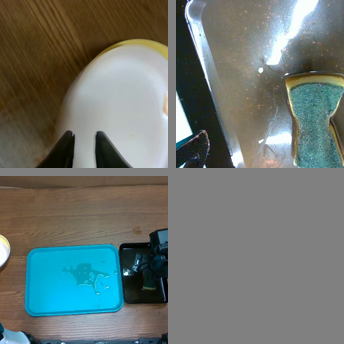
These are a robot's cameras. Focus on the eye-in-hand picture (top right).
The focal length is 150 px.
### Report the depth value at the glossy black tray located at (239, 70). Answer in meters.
0.17 meters

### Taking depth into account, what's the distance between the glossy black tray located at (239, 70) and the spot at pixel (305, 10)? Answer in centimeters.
9 centimeters

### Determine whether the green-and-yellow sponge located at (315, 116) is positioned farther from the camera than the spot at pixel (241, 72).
no

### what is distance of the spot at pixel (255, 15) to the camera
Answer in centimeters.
15 centimeters

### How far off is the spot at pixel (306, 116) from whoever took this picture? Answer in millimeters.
144 millimeters

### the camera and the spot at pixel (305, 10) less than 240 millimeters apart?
yes

